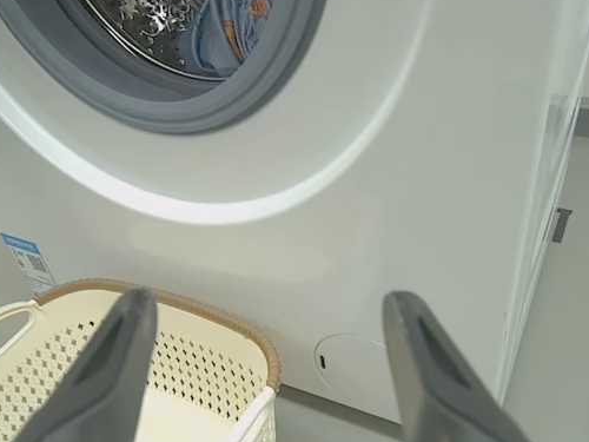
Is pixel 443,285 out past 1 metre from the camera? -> No.
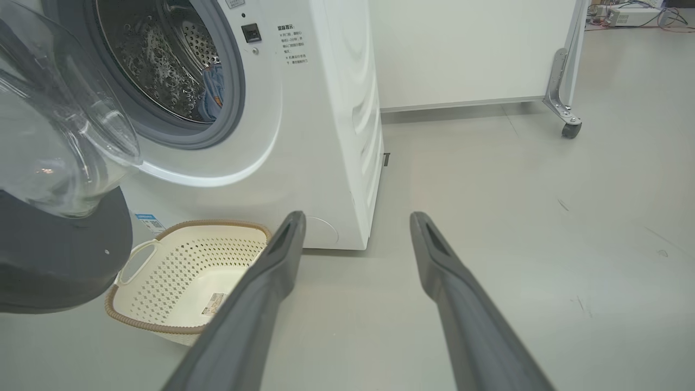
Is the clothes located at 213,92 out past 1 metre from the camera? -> No.
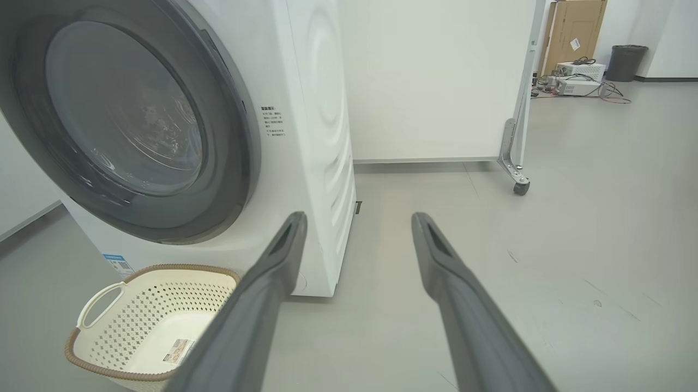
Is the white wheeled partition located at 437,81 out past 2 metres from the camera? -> No.
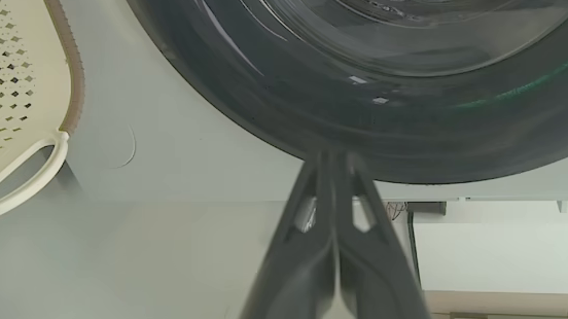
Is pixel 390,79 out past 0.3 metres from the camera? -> Yes.
